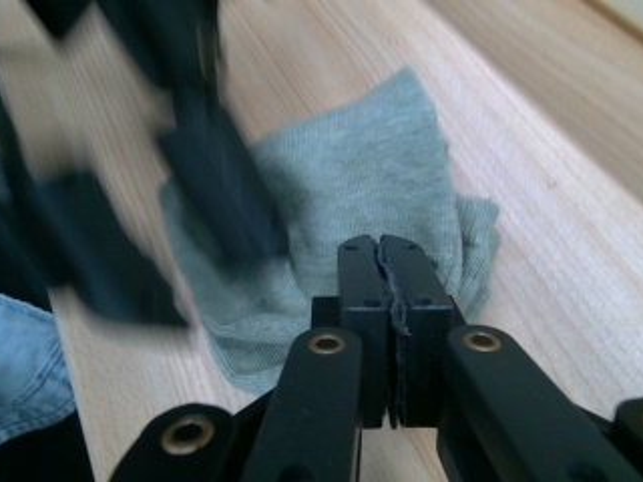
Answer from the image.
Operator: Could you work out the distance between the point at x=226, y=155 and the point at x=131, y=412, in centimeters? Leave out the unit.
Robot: 8.7
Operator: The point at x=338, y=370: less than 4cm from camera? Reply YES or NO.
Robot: NO.
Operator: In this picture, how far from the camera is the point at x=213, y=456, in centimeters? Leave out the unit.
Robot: 4.9
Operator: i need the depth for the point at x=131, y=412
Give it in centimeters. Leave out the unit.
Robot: 13.2
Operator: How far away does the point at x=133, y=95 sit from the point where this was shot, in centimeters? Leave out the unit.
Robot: 18.6
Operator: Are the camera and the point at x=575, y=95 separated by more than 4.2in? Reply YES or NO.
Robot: YES.
